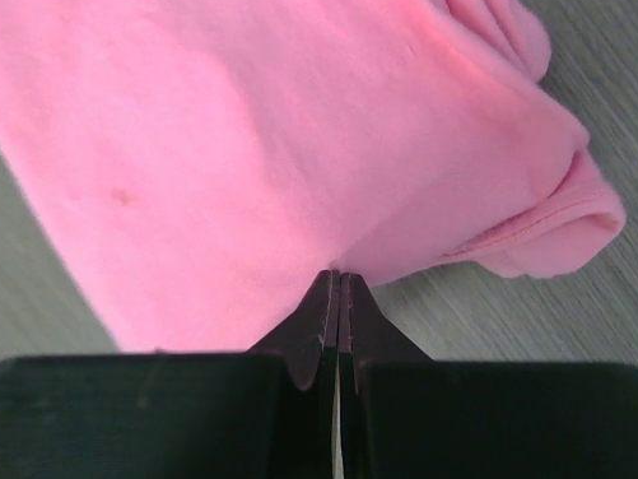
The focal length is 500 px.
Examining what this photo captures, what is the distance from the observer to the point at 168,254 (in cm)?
18.9

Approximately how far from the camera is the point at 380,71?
16.8cm

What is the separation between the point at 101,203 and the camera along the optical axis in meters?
0.19

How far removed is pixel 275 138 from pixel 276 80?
0.067 feet

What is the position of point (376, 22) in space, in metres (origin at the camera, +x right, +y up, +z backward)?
(0.020, 0.074, -0.167)

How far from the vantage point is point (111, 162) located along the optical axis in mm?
187

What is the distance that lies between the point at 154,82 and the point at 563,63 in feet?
0.50

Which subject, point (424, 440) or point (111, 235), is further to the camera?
point (111, 235)

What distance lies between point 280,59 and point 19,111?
0.10 m

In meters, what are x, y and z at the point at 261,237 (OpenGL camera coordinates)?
(-0.020, 0.001, -0.177)

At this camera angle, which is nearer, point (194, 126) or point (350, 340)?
point (350, 340)

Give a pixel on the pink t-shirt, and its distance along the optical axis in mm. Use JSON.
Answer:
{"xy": [259, 112], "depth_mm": 173}

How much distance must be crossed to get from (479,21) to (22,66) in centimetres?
16.5

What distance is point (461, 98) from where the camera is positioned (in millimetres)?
164

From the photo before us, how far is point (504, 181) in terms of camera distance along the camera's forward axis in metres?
0.16

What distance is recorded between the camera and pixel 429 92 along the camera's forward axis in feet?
0.54

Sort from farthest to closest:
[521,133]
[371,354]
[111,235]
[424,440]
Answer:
[111,235] → [521,133] → [371,354] → [424,440]

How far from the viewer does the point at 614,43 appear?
0.588 ft
